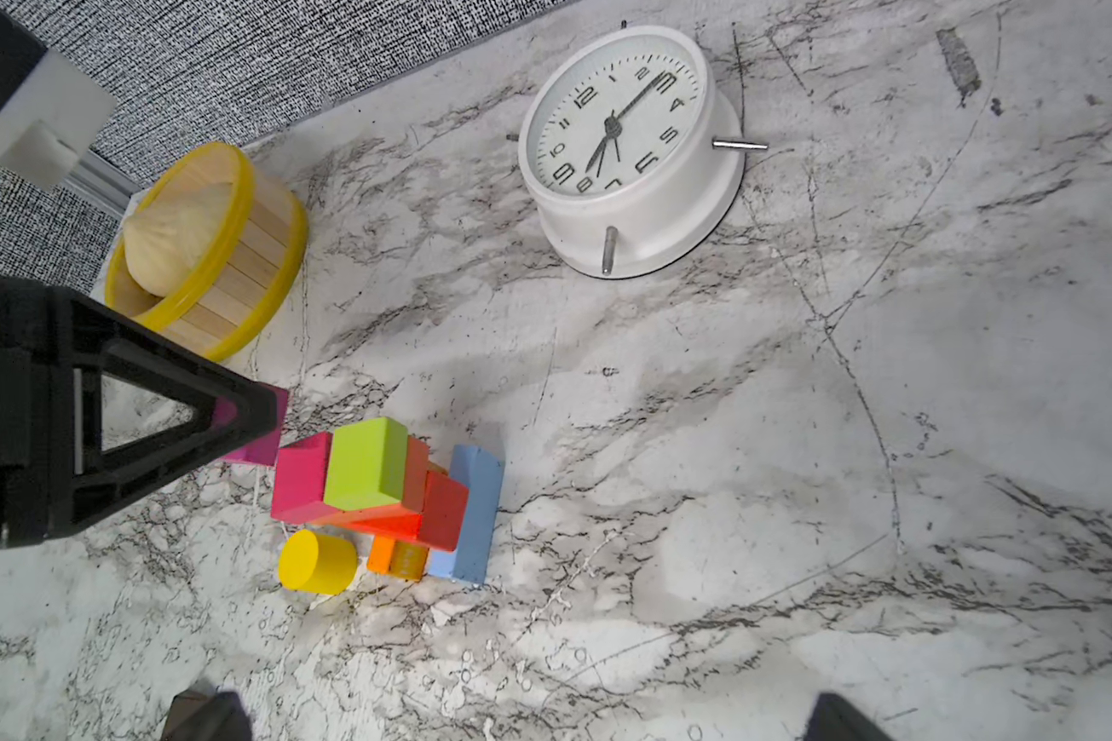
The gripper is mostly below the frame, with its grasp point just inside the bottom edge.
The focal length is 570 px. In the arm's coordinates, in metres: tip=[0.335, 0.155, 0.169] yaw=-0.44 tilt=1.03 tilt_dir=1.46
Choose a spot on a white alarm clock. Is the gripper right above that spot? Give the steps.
White alarm clock: at (630, 175)
Spot straight below the gripper: (718, 723)
Gap right in the picture ≈ 0.003 m
Gap up in the picture ≈ 0.220 m
Picture right, in the arm's axes = (cos(yaw), sin(yaw)) = (cos(-0.44), sin(-0.44)) = (0.905, -0.426)
Picture up, in the arm's axes = (-sin(yaw), cos(yaw)) = (0.426, 0.905)
Move = gap right * picture right + gap up * picture up = 0.003 * (0.905, -0.426) + 0.220 * (0.426, 0.905) = (0.096, 0.198) m
New position = tip + move = (0.335, 0.155) + (0.096, 0.198) = (0.431, 0.353) m
Distance to move = sqrt(0.096^2 + 0.198^2) = 0.220 m
Lined up (within 0.02 m)? 0.220 >= 0.02, so no
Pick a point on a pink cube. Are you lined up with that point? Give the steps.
Pink cube: at (300, 505)
Spot straight below the gripper: (718, 723)
Gap right in the picture ≈ -0.139 m
Gap up in the picture ≈ 0.077 m
Picture right, in the arm's axes = (cos(yaw), sin(yaw)) = (cos(-0.44), sin(-0.44)) = (0.905, -0.426)
Picture up, in the arm's axes = (-sin(yaw), cos(yaw)) = (0.426, 0.905)
Move = gap right * picture right + gap up * picture up = -0.139 * (0.905, -0.426) + 0.077 * (0.426, 0.905) = (-0.093, 0.129) m
New position = tip + move = (0.335, 0.155) + (-0.093, 0.129) = (0.242, 0.284) m
Distance to move = sqrt((-0.093)^2 + 0.129^2) = 0.159 m
Lined up (within 0.02 m)? 0.159 >= 0.02, so no
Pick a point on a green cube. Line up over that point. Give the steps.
Green cube: at (368, 445)
Spot straight below the gripper: (718, 723)
Gap right in the picture ≈ -0.105 m
Gap up in the picture ≈ 0.094 m
Picture right, in the arm's axes = (cos(yaw), sin(yaw)) = (cos(-0.44), sin(-0.44)) = (0.905, -0.426)
Picture up, in the arm's axes = (-sin(yaw), cos(yaw)) = (0.426, 0.905)
Move = gap right * picture right + gap up * picture up = -0.105 * (0.905, -0.426) + 0.094 * (0.426, 0.905) = (-0.055, 0.130) m
New position = tip + move = (0.335, 0.155) + (-0.055, 0.130) = (0.280, 0.285) m
Distance to move = sqrt((-0.055)^2 + 0.130^2) = 0.141 m
Already lined up (within 0.02 m)? 0.141 >= 0.02, so no
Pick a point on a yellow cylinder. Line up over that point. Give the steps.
Yellow cylinder: at (317, 565)
Spot straight below the gripper: (718, 723)
Gap right in the picture ≈ -0.192 m
Gap up in the picture ≈ 0.071 m
Picture right, in the arm's axes = (cos(yaw), sin(yaw)) = (cos(-0.44), sin(-0.44)) = (0.905, -0.426)
Picture up, in the arm's axes = (-sin(yaw), cos(yaw)) = (0.426, 0.905)
Move = gap right * picture right + gap up * picture up = -0.192 * (0.905, -0.426) + 0.071 * (0.426, 0.905) = (-0.144, 0.146) m
New position = tip + move = (0.335, 0.155) + (-0.144, 0.146) = (0.191, 0.301) m
Distance to move = sqrt((-0.144)^2 + 0.146^2) = 0.205 m
Already lined up (within 0.02 m)? 0.205 >= 0.02, so no
